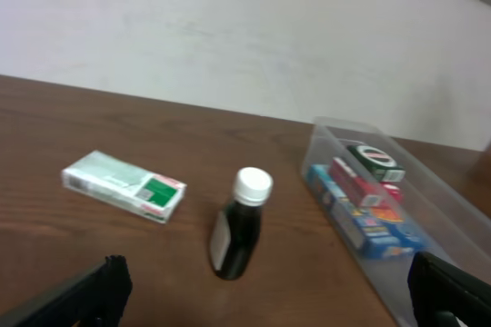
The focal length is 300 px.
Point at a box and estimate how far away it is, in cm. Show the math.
Pixel: (134, 189)
Edge pixels: (71, 164), (177, 205)
Apparent span = sqrt((177 - 71)^2 + (205 - 164)^2) = 114 px
Physical span ≈ 12.5 cm
Depth = focal length * physical span / apparent span = 300 * 12.5 / 114 = 32.9 cm
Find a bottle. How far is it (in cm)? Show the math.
Pixel: (236, 230)
Edge pixels: (218, 216), (259, 229)
Apparent span = sqrt((259 - 218)^2 + (229 - 216)^2) = 43 px
Physical span ≈ 4.0 cm
Depth = focal length * physical span / apparent span = 300 * 4.0 / 43 = 27.9 cm
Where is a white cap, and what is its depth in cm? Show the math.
Pixel: (253, 184)
Edge pixels: (234, 182), (270, 191)
Apparent span = sqrt((270 - 234)^2 + (191 - 182)^2) = 37 px
Physical span ≈ 3.1 cm
Depth = focal length * physical span / apparent span = 300 * 3.1 / 37 = 25.1 cm
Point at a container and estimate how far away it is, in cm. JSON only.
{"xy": [466, 240], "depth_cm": 35.4}
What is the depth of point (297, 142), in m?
0.604
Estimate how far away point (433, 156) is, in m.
0.768
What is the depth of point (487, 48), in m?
0.711
